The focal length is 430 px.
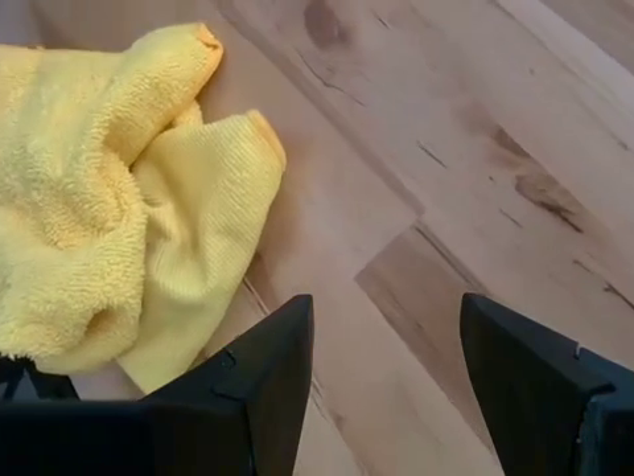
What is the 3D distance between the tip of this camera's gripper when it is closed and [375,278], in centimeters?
8.0

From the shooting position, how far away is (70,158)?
0.645 ft

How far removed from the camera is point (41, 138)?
0.698 ft

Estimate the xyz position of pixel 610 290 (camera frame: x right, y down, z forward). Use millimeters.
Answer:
(107, 19, 146)

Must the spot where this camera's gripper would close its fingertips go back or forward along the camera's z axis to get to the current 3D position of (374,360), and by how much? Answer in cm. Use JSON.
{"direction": "forward", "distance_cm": 7.8}

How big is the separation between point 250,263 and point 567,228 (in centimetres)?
14.4

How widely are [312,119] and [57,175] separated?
11.7cm

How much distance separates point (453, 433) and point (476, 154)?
11.4 centimetres

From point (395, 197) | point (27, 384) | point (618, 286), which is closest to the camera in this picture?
point (618, 286)

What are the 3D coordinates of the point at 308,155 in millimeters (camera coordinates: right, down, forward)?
(-4, -39, 207)

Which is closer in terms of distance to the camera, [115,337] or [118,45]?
[115,337]

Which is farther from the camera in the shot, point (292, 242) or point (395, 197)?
point (292, 242)

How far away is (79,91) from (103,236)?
85 millimetres

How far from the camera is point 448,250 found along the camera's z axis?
0.571ft

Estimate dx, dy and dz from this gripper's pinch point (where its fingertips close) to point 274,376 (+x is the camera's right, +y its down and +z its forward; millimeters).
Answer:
(-26, 3, -39)

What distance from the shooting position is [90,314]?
0.180 m

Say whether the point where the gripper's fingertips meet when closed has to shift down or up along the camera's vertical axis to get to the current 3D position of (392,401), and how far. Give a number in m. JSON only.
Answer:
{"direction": "down", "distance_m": 0.051}

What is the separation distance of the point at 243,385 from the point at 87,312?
0.141m

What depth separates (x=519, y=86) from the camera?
16.4 cm

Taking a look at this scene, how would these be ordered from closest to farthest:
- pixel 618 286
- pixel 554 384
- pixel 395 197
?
pixel 554 384 → pixel 618 286 → pixel 395 197

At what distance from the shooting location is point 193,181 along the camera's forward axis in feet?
0.665

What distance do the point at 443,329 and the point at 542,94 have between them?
0.102 meters

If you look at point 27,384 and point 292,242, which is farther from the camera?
point 27,384

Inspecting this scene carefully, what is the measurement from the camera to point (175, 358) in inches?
8.29

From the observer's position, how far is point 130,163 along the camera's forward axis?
8.58 inches

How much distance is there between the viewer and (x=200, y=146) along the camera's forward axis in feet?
0.660

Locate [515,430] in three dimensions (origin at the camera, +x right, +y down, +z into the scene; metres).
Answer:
(0.037, 0.036, 0.076)
